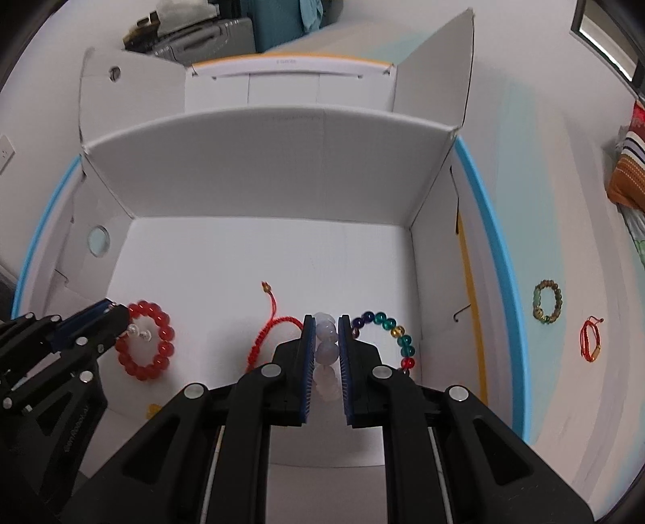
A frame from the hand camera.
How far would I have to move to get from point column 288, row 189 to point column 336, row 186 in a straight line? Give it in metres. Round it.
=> about 0.04m
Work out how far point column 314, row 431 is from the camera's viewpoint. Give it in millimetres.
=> about 158mm
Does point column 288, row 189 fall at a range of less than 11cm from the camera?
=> no
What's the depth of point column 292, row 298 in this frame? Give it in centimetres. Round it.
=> about 20cm
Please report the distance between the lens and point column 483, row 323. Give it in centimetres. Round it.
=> about 11cm
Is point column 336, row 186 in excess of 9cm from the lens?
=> yes
